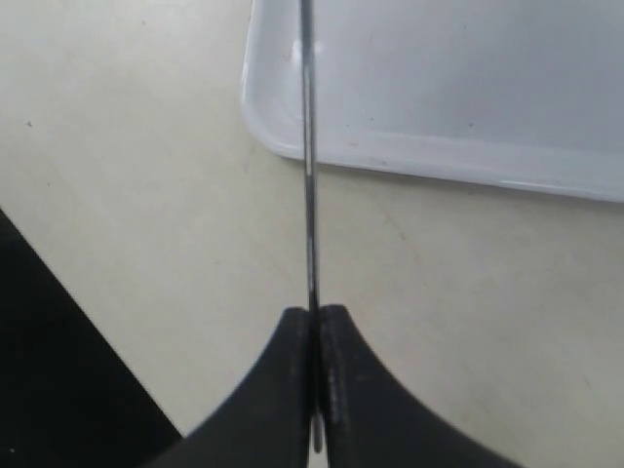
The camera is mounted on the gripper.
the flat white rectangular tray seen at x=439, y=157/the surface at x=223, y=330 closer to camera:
The flat white rectangular tray seen at x=439, y=157.
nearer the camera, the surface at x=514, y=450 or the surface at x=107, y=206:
The surface at x=514, y=450.
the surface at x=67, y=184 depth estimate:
0.272 metres.
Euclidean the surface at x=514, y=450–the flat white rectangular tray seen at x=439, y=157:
0.124 metres.
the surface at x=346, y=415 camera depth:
0.071 metres.
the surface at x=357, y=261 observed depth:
0.220 metres.
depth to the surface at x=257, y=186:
0.237 metres.
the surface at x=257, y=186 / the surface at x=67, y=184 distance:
0.115 metres.
